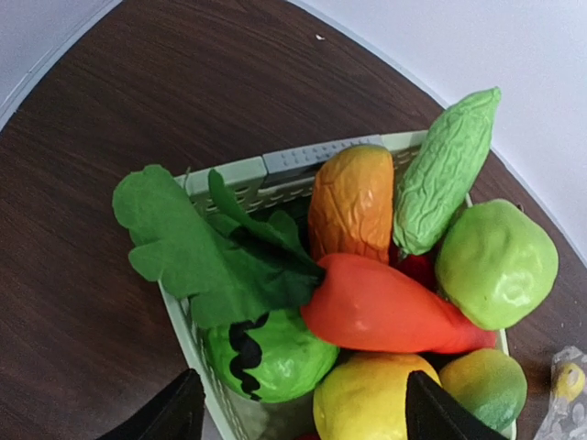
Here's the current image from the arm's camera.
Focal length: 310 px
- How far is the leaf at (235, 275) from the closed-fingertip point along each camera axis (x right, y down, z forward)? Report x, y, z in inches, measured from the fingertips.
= [-0.9, -1.5, 0.3]
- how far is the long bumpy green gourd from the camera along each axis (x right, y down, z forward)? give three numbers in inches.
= [3.0, -1.0, 6.4]
